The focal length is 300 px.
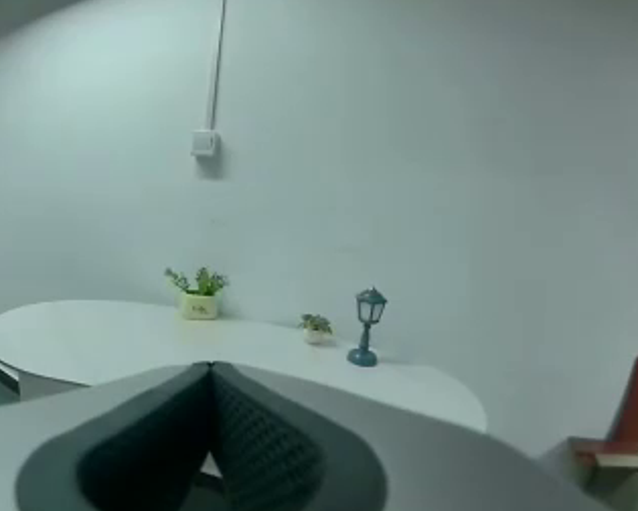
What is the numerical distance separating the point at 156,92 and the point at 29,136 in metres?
0.791

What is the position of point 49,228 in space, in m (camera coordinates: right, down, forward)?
(-1.180, -0.093, 1.009)

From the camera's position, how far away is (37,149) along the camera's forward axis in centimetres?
98.1

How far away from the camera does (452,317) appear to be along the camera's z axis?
1011mm

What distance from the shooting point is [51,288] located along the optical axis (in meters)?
1.031

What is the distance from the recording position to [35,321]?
0.587m

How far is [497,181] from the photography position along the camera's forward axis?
0.979 m

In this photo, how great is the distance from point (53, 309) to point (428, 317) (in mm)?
1178

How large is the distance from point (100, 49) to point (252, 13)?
736 mm

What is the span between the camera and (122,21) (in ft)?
3.064

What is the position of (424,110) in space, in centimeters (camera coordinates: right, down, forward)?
(36.4, -45.3, 96.5)

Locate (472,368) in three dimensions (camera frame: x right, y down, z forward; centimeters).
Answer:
(51.9, 36.9, 102.3)

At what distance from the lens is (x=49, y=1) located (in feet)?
2.986

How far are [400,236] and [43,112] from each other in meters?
1.663

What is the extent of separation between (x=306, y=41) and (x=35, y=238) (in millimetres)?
1469

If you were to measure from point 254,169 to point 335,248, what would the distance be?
14.63 inches

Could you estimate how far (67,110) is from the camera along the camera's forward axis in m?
0.967

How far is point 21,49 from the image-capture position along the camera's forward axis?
0.932m
